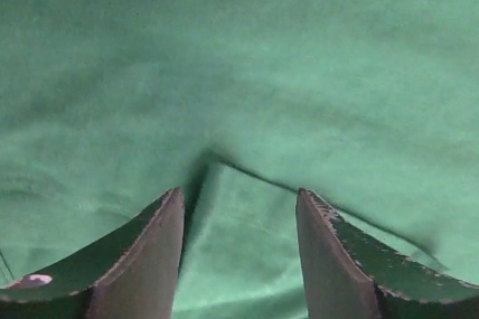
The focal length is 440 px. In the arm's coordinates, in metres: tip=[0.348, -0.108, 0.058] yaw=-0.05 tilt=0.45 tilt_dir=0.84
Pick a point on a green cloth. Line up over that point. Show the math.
Green cloth: at (373, 40)
Where the gripper would land: (208, 137)
Offset right in the picture ≈ 0.071 m
Offset up in the picture ≈ 0.037 m
Picture right, in the arm's axes = (cos(yaw), sin(yaw)) = (cos(-0.05), sin(-0.05)) = (0.999, -0.050)
Picture up, in the arm's axes = (-sin(yaw), cos(yaw)) = (0.050, 0.999)
Move = offset right * picture right + offset up * picture up = 0.071 * (0.999, -0.050) + 0.037 * (0.050, 0.999) = (0.073, 0.033) m
Goal = tip + move = (0.348, -0.108) + (0.073, 0.033) = (0.421, -0.075) m
Length of the move = sqrt(0.073^2 + 0.033^2) = 0.080 m
Lined up already (within 0.02 m)? 0.080 >= 0.02, so no
